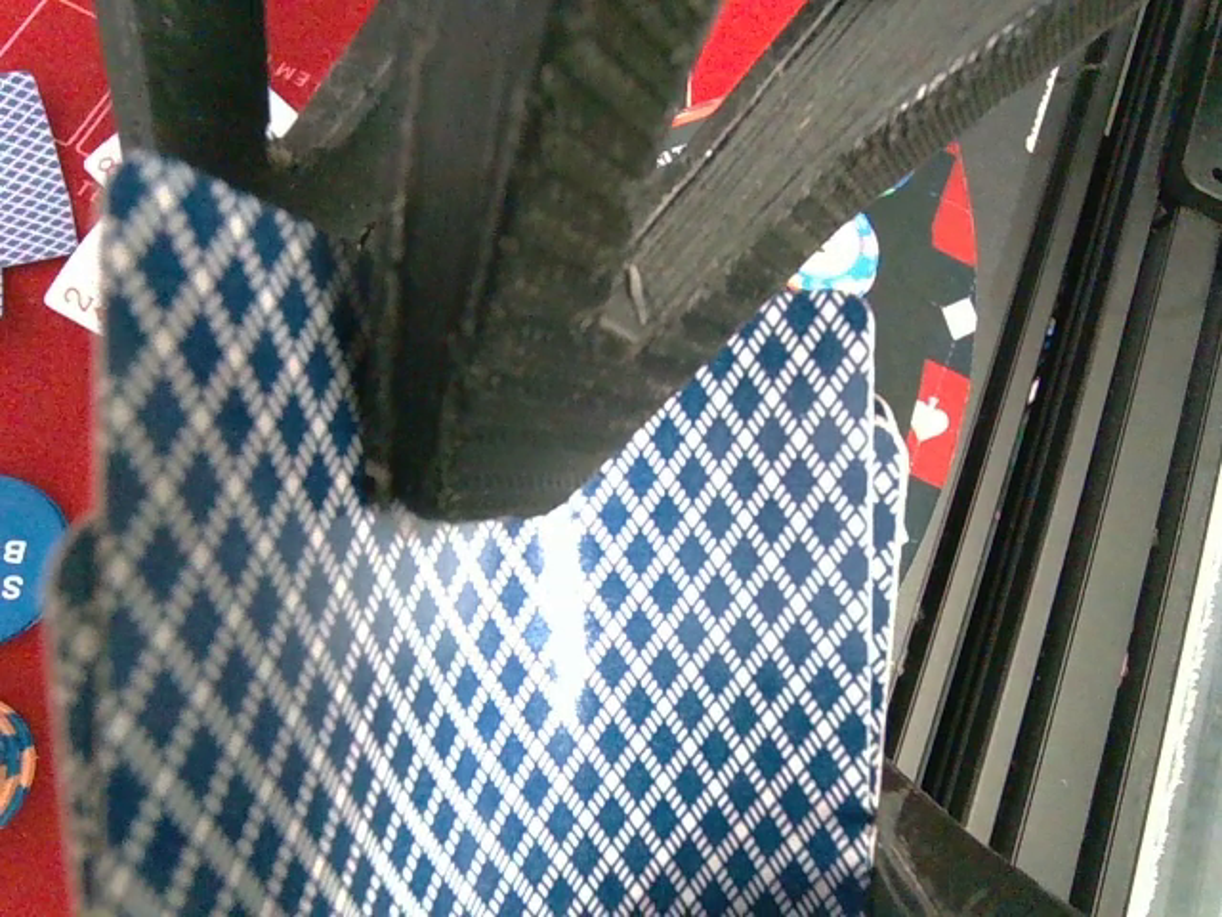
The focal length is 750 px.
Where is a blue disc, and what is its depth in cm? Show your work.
Pixel: (31, 520)
Edge pixels: (33, 488), (33, 623)
Size in the image = 623 - 488 = 135 px
Real size ≈ 3.8 cm
Depth = focal length * real size / size in the image = 750 * 3.8 / 135 = 21.1 cm
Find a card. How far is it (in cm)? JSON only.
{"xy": [35, 209], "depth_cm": 22.7}
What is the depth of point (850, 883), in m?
0.056
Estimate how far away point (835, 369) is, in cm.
6.4
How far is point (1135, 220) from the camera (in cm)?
29.2
